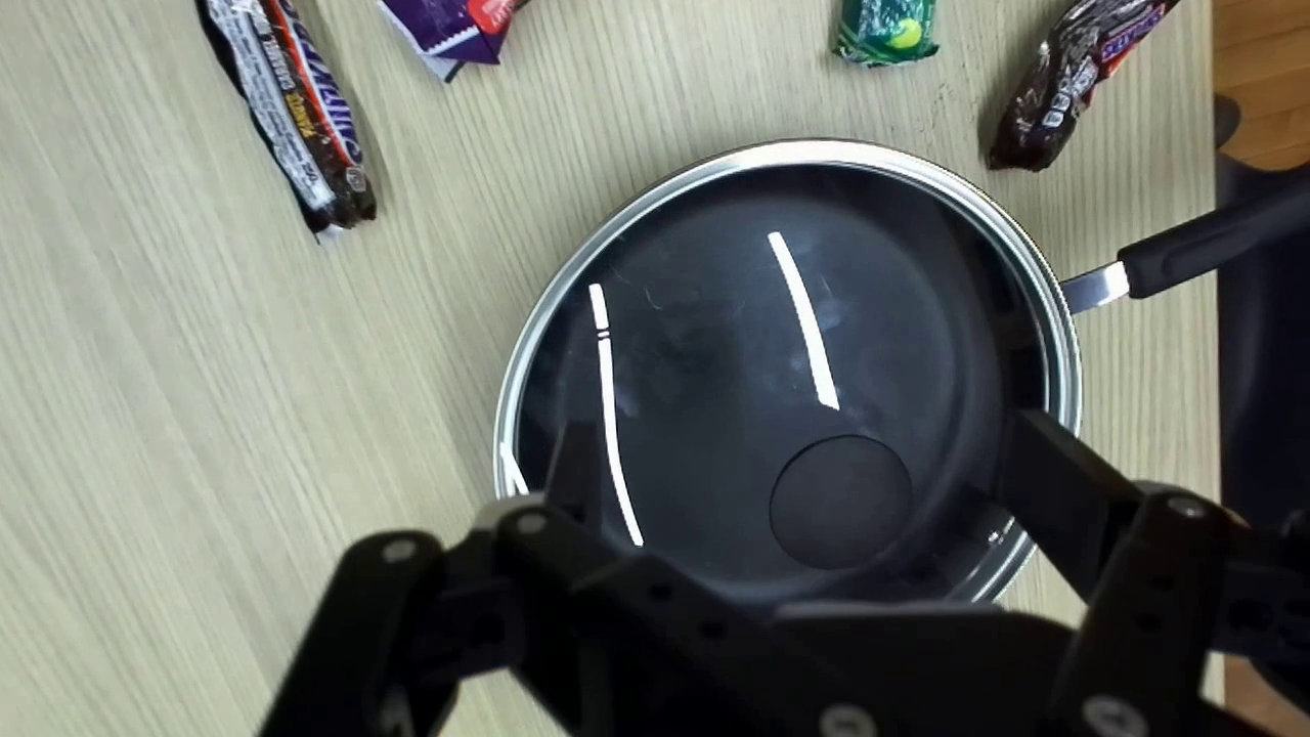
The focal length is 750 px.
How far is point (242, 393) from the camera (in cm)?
36.5
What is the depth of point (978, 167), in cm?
38.8
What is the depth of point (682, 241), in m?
0.37
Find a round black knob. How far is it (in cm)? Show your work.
Location: (841, 501)
Edge pixels: (778, 543), (902, 463)
Size in the image = sqrt((902 - 778)^2 + (543 - 463)^2) = 148 px
Actual size: about 5.8 cm
Depth = focal length * actual size / size in the image = 750 * 5.8 / 148 = 29.4 cm
